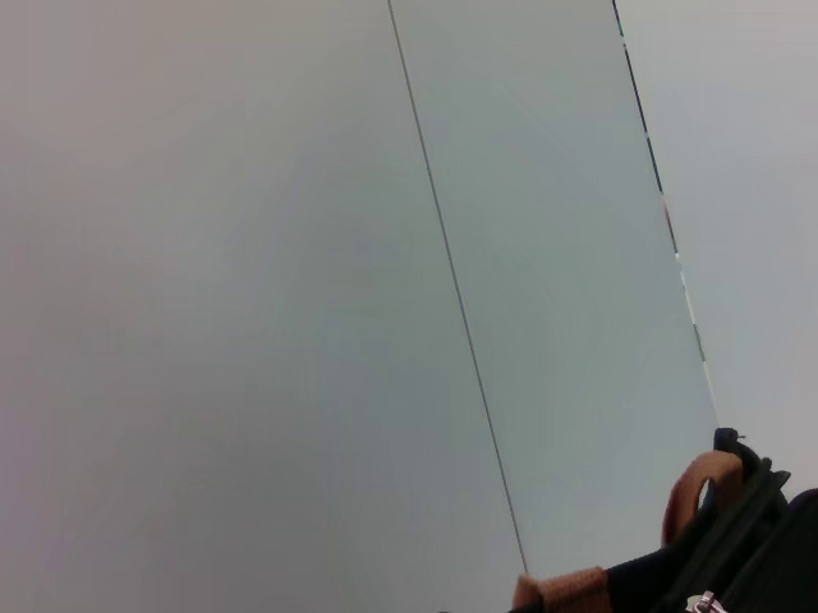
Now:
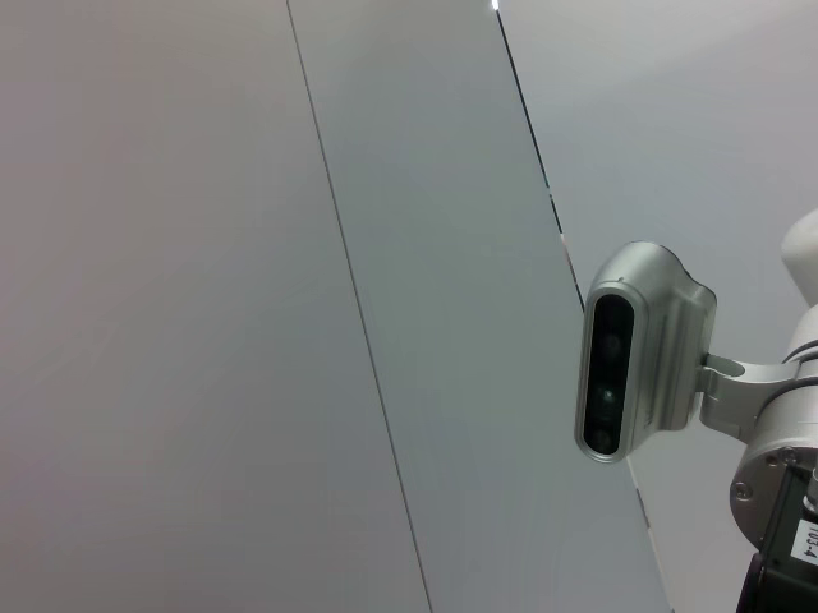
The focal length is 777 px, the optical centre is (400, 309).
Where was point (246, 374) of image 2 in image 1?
[314, 200]
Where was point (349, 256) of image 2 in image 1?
[411, 86]
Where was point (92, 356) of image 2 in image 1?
[173, 177]
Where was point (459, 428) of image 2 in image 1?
[519, 259]
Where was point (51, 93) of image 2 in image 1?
out of view
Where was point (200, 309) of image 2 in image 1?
[268, 136]
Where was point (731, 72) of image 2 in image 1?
out of view
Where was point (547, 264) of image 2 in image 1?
[613, 98]
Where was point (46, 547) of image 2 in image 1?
[147, 344]
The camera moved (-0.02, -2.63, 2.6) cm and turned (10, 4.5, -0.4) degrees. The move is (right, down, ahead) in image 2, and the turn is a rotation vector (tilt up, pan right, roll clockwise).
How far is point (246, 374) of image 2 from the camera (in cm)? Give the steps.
Match in image 1: (314, 200)
Lens distortion: small
Without the rotation = (314, 200) rotated by (-10, -4.5, 0.4) degrees = (253, 335)
Shift in y = 335 − 374 = -39 px
Pixels from centre = 335 − 309 = 26 px
Depth = (focal length × move down − pixels from centre × move ahead) ÷ shift = (777 × (-2.63) − 26 × 2.6) ÷ (-39) = (-2043.51 − 67.6) ÷ (-39) = -2111.11 ÷ (-39) = 54.1 cm
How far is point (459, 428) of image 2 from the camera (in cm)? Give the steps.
Match in image 1: (519, 259)
Lens distortion: small
Without the rotation = (519, 259) rotated by (-10, -4.5, 0.4) degrees = (457, 396)
Shift in y = 396 − 428 = -32 px
Pixels from centre = 396 − 309 = 87 px
Depth = (focal length × move down − pixels from centre × move ahead) ÷ shift = (777 × (-2.63) − 87 × 2.6) ÷ (-32) = (-2043.51 − 226.2) ÷ (-32) = -2269.71 ÷ (-32) = 70.9 cm
